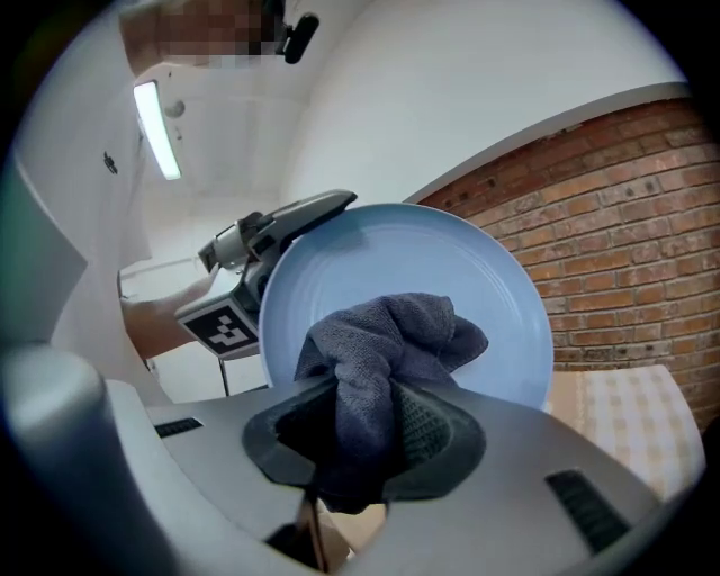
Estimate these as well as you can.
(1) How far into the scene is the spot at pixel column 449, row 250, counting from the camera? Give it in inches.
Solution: 7.8 inches
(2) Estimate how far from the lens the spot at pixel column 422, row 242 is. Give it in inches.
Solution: 7.9 inches
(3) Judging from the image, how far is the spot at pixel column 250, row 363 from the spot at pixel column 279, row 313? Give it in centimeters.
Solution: 216.9 centimeters
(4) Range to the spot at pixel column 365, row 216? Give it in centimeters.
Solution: 18.8 centimeters
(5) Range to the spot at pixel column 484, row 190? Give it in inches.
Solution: 21.6 inches
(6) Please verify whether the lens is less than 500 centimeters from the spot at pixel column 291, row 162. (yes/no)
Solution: Yes
